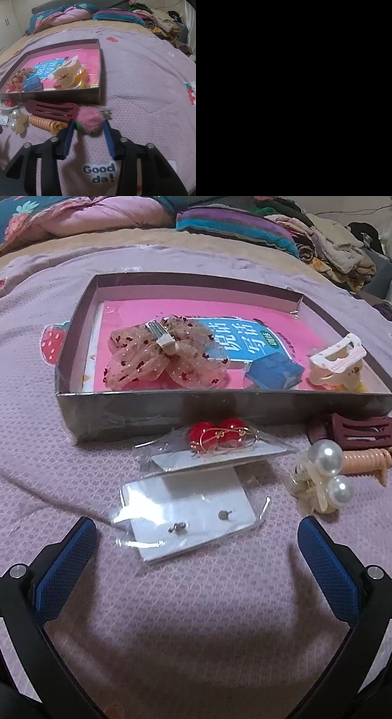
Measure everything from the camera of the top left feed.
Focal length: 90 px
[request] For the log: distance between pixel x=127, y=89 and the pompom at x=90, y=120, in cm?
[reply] 9.9 centimetres
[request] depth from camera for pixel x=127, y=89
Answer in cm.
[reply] 17.1 centimetres
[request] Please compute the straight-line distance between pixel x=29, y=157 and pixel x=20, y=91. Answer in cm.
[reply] 20.7 centimetres
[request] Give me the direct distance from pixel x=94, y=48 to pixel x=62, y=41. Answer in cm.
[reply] 18.5 centimetres
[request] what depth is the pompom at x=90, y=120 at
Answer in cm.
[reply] 11.3 centimetres
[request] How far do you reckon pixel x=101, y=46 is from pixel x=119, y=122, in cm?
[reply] 26.2 centimetres
